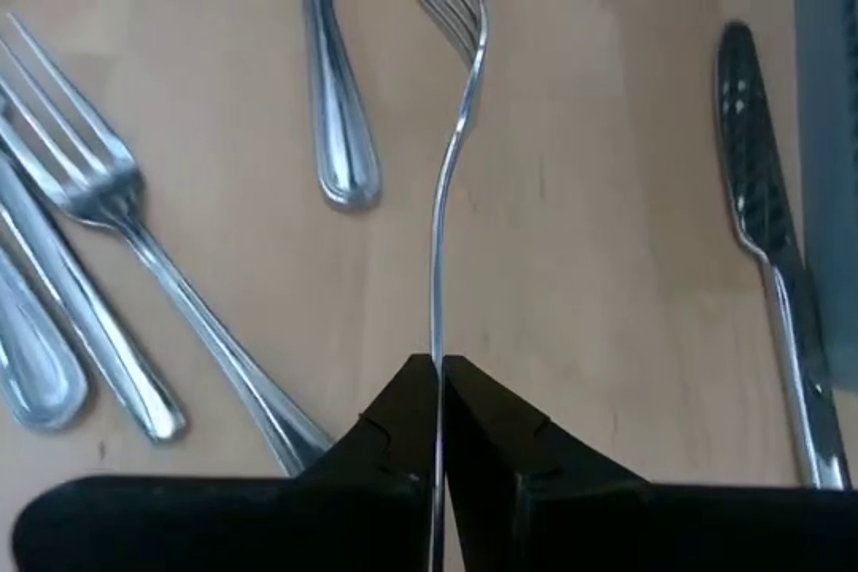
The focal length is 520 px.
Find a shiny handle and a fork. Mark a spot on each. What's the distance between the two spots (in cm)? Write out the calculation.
Shiny handle: pixel (143, 396), depth ≈ 13.6 cm
Fork: pixel (94, 197), depth ≈ 15.6 cm
Gap across the image ≈ 6.1 cm
Depth gap = 15.6 - 13.6 = 2.0 cm
Straight-line distance = √(gap across the image² + depth gap²) = √(6.1² + 2.0²) = 6.4 cm
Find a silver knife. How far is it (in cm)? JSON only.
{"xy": [24, 347], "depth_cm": 13.7}
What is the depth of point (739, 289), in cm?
16.7
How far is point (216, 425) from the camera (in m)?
0.138
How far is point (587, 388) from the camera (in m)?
0.150
